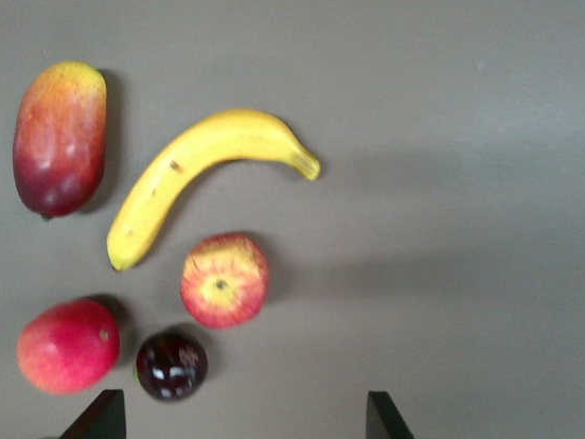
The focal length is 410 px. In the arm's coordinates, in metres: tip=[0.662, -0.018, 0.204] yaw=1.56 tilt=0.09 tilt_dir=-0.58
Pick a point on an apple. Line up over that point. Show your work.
Apple: at (224, 279)
Where the gripper would land: (271, 289)
Offset right in the picture ≈ -0.032 m
Offset up in the picture ≈ 0.024 m
Picture right, in the arm's axes = (cos(yaw), sin(yaw)) = (cos(1.56), sin(1.56)) = (0.011, 1.000)
Picture up, in the arm's axes = (-sin(yaw), cos(yaw)) = (-1.000, 0.011)
Move = offset right * picture right + offset up * picture up = -0.032 * (0.011, 1.000) + 0.024 * (-1.000, 0.011) = (-0.024, -0.032) m
New position = tip + move = (0.662, -0.018) + (-0.024, -0.032) = (0.638, -0.050) m
Distance to move = sqrt((-0.024)^2 + (-0.032)^2) = 0.040 m
Lined up before the move (within 0.02 m)? 0.040 >= 0.02, so no
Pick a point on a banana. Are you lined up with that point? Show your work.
Banana: at (236, 134)
Where the gripper would land: (271, 289)
Offset right in the picture ≈ -0.021 m
Offset up in the picture ≈ 0.130 m
Picture right, in the arm's axes = (cos(yaw), sin(yaw)) = (cos(1.56), sin(1.56)) = (0.011, 1.000)
Picture up, in the arm's axes = (-sin(yaw), cos(yaw)) = (-1.000, 0.011)
Move = offset right * picture right + offset up * picture up = -0.021 * (0.011, 1.000) + 0.130 * (-1.000, 0.011) = (-0.130, -0.020) m
New position = tip + move = (0.662, -0.018) + (-0.130, -0.020) = (0.532, -0.038) m
Distance to move = sqrt((-0.130)^2 + (-0.020)^2) = 0.132 m
Lined up (within 0.02 m)? 0.132 >= 0.02, so no
